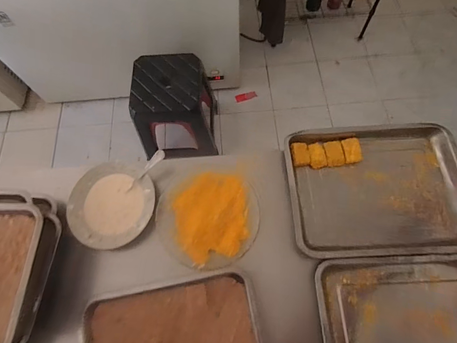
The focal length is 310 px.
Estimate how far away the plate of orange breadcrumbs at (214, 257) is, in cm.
68.6
